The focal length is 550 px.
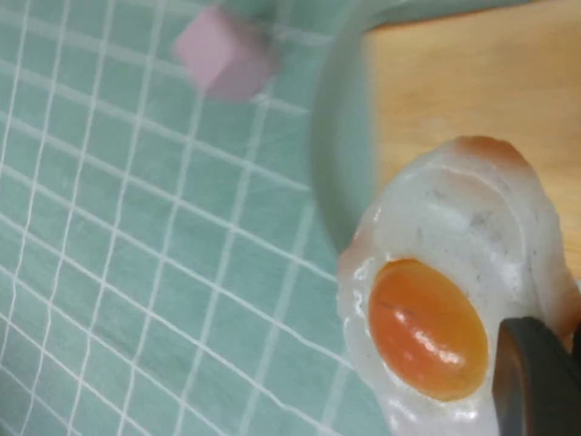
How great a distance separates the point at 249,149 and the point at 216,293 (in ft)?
0.302

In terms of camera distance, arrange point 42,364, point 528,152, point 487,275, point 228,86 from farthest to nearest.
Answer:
point 42,364 > point 228,86 > point 528,152 > point 487,275

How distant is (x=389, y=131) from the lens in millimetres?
259

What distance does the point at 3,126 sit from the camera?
483mm

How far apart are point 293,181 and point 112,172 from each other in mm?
156

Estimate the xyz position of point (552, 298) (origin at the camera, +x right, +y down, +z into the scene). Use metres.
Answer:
(0.058, 0.018, 0.117)

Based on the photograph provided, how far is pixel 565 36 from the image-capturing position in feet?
0.698

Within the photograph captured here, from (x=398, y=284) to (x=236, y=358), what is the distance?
0.212 meters

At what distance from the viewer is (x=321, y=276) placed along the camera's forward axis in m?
0.303

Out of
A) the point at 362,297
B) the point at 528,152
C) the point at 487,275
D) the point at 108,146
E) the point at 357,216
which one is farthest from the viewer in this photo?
the point at 108,146

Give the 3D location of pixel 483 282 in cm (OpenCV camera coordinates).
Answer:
(4.6, 1.5, 12.7)

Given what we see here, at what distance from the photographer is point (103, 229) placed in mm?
410

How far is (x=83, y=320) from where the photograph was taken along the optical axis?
42.3 cm

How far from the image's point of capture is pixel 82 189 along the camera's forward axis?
1.387 feet

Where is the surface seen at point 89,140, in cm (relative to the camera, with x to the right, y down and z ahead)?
(-14.6, -5.6, 41.8)

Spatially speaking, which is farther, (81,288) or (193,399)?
(81,288)

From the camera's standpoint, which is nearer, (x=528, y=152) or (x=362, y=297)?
(x=362, y=297)

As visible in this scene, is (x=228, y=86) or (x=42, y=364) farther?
(x=42, y=364)

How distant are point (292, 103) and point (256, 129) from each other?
29 millimetres

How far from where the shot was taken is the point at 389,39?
0.260 meters

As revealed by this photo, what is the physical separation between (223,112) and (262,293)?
11.4 cm

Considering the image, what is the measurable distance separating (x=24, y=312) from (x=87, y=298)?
0.083 metres

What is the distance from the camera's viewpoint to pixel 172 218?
1.214 ft
